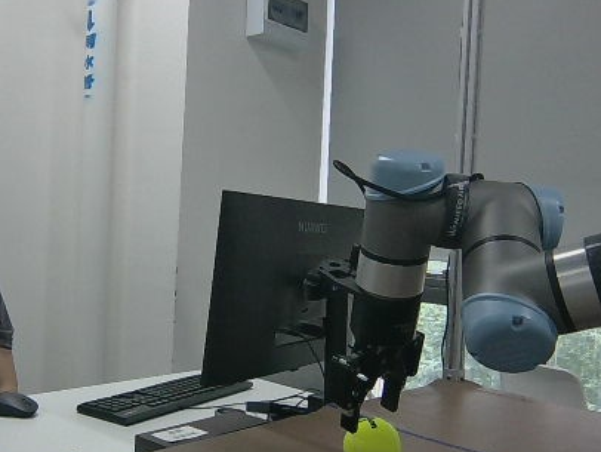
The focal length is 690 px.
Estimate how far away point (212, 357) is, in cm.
109.6
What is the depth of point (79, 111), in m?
2.854
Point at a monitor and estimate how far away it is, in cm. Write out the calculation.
Location: (265, 329)
Edge pixels: (273, 372), (293, 200)
Size in the image = sqrt((293 - 273)^2 + (372 - 200)^2) = 173 px
True size ≈ 31.3 cm
Depth = focal length * true size / size in the image = 690 * 31.3 / 173 = 124.8 cm
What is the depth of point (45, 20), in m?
2.768
